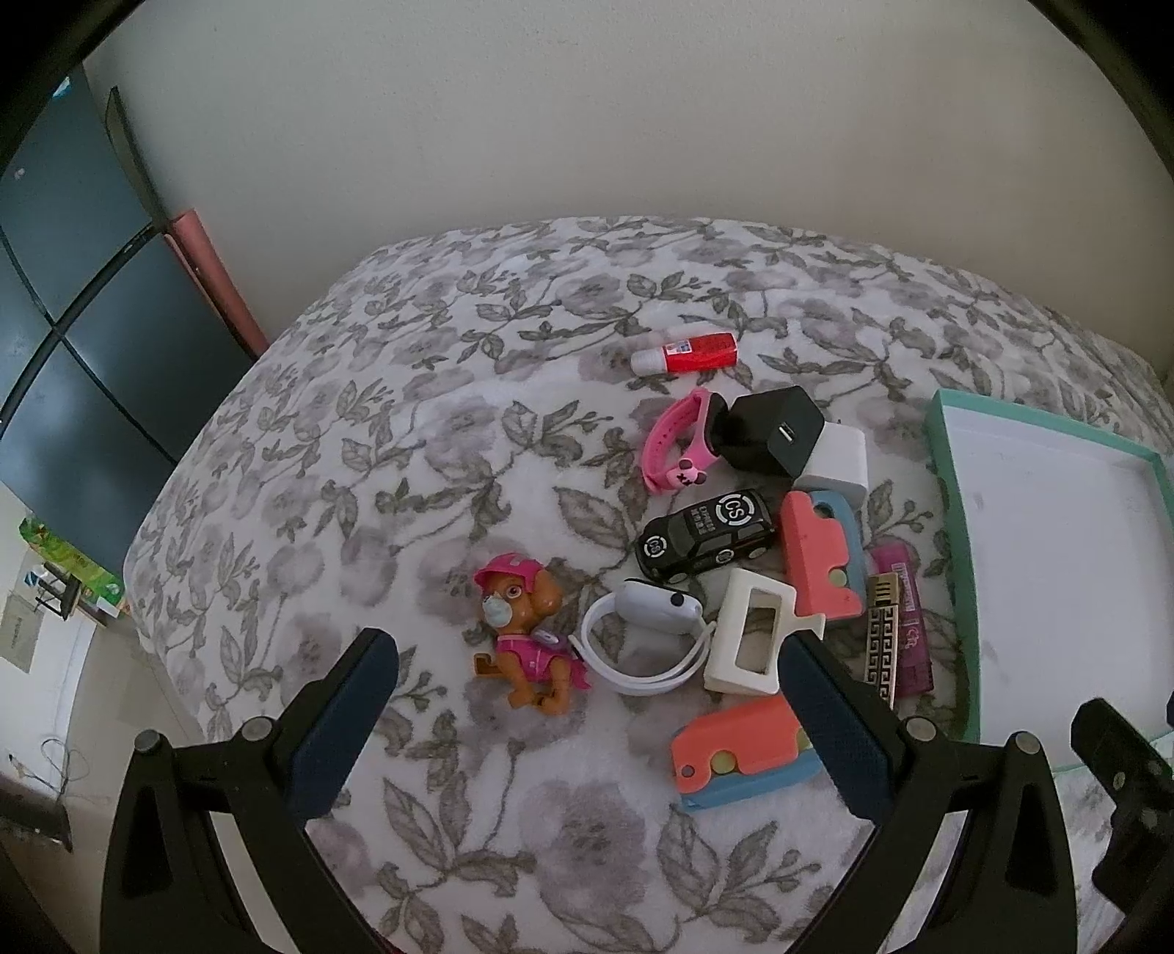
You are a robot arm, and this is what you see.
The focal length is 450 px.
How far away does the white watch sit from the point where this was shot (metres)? 0.190
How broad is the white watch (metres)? 0.051
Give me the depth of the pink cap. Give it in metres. 0.211
